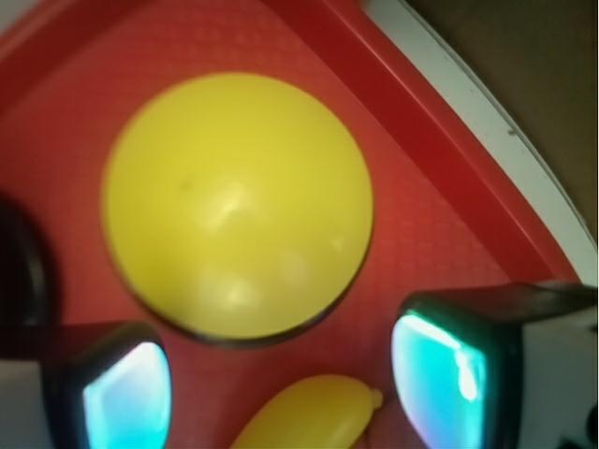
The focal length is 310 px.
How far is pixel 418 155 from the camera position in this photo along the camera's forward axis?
121 mm

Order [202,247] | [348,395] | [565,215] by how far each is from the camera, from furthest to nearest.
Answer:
1. [565,215]
2. [348,395]
3. [202,247]

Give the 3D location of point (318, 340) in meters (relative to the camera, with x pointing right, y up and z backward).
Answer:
(0.013, -0.041, -0.113)

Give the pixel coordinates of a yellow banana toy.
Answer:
(309,412)

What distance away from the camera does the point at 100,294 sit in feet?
0.34

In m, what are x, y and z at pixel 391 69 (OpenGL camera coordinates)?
(0.038, 0.057, -0.107)

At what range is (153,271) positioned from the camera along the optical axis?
0.07 metres

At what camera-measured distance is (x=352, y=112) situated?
4.82 inches

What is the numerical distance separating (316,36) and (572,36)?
9.8cm

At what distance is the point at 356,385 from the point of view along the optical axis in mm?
99

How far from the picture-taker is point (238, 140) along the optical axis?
0.07 metres

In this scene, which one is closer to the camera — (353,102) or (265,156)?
(265,156)

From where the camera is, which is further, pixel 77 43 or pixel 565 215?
pixel 565 215

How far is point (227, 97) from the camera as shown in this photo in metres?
0.08

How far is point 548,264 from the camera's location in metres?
0.11

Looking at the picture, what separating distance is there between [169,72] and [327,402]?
12.8 cm

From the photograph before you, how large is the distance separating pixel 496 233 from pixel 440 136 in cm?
4.5

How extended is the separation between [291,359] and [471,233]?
0.291 ft
